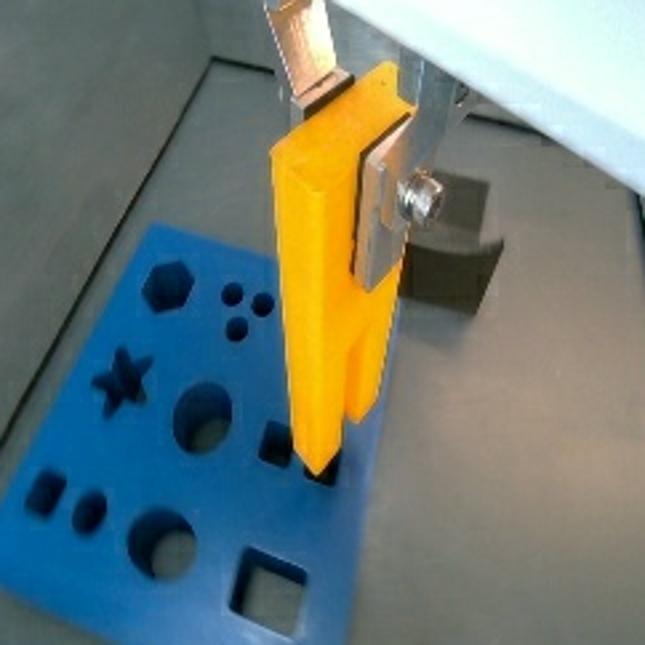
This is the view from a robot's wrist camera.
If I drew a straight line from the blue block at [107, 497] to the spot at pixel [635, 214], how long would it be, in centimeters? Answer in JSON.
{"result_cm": 54.5}

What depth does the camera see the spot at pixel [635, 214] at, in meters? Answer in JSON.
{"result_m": 0.454}

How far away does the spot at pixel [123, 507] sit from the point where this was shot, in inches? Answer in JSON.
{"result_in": 10.5}

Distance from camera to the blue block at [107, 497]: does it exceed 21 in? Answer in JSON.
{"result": false}

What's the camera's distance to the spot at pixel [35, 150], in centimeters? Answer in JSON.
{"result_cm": 36.3}

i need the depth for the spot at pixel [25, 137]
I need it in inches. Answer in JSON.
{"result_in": 14.0}

